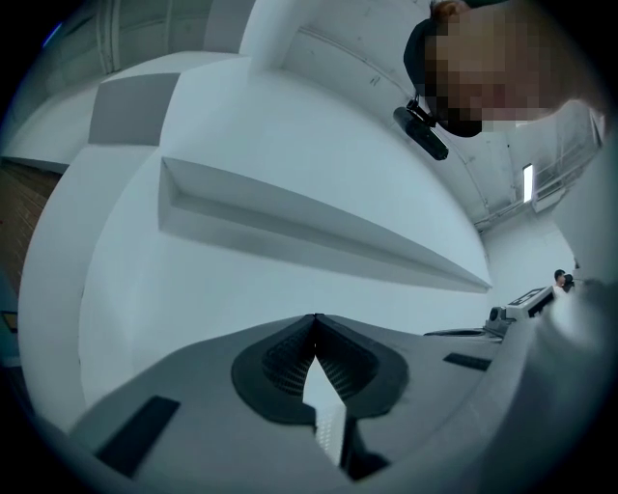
The spot at [343, 200] and the ledge at [319, 227] are 13.3 centimeters apart.
Taking depth into account, the spot at [210, 154] and the spot at [280, 195] are 21.1 centimeters apart.
The ledge at [319, 227] sits 50.4 centimeters from the camera.
